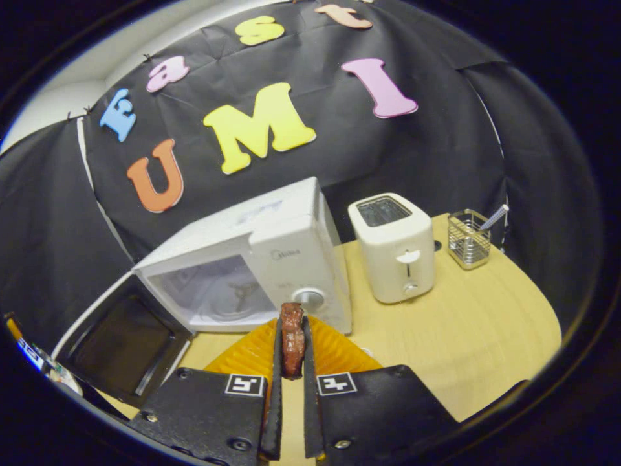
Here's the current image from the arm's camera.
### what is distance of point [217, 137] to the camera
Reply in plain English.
Looks like 65.0 centimeters.

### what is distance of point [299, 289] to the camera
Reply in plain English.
Looks like 26.3 centimeters.

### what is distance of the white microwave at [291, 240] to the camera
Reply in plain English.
Looks like 23.2 centimeters.

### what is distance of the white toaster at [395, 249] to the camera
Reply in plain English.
Looks like 29.8 centimeters.

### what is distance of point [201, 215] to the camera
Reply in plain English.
Looks like 74.1 centimeters.

